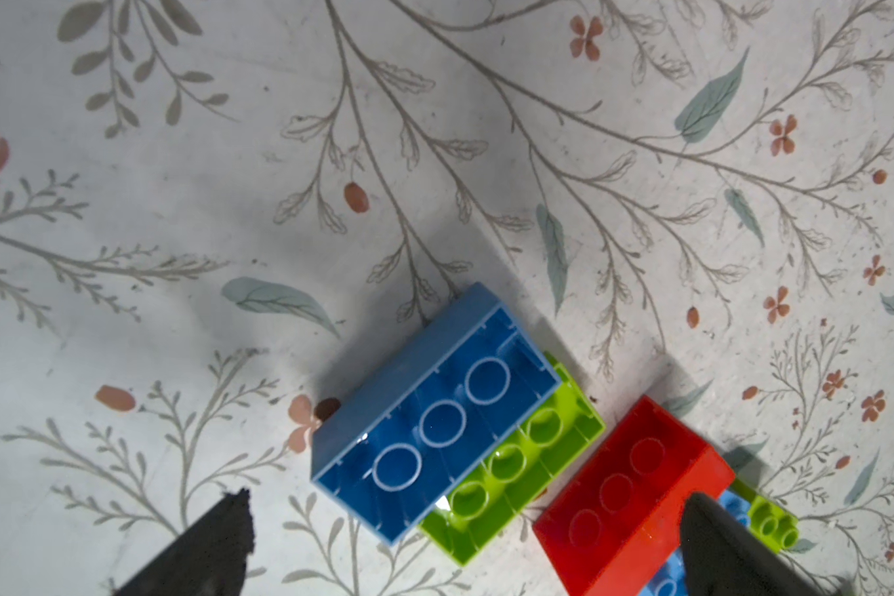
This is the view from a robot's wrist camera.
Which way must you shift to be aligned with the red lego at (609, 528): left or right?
Right.
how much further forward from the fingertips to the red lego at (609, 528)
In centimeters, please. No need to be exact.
Approx. 3 cm.
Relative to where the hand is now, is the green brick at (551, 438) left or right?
Right.
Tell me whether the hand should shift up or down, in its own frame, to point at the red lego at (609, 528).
Down.
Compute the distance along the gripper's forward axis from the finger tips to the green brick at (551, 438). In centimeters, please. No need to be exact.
Approx. 4 cm.
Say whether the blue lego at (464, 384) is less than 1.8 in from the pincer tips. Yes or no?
Yes.
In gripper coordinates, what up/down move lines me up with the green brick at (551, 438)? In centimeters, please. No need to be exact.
Down: 2 cm.
